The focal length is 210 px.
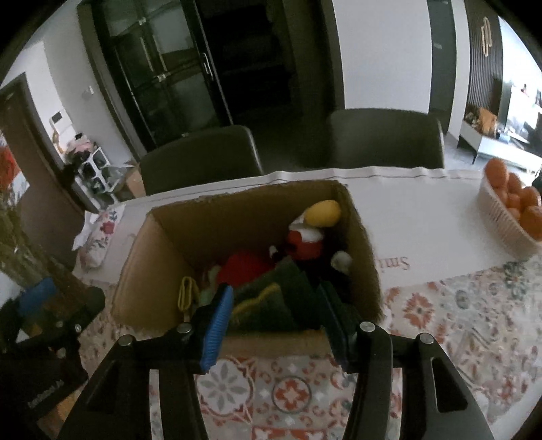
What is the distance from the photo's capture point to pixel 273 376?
0.223 meters

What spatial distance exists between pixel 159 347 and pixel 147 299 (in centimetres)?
17.4

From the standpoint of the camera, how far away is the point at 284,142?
1.461 meters

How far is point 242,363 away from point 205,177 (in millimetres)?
452

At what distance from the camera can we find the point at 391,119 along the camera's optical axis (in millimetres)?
427

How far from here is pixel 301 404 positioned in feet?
0.628

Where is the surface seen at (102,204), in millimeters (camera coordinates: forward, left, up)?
(1453, 1610, 268)

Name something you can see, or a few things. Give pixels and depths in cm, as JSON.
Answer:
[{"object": "box", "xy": [162, 243], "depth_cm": 25.0}]

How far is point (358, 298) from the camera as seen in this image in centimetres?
16.2

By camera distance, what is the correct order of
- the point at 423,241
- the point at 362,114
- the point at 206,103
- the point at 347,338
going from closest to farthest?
the point at 347,338 < the point at 423,241 < the point at 362,114 < the point at 206,103

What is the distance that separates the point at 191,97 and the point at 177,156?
0.975 m

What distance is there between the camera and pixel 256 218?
24.1cm

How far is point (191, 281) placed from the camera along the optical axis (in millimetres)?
271

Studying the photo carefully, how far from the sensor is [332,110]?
1112 millimetres

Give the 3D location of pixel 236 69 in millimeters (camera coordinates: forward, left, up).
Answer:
(1008, 239, 1037)

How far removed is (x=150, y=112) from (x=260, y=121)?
850mm

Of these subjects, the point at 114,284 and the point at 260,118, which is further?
the point at 260,118

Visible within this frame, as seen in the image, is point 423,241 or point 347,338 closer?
point 347,338
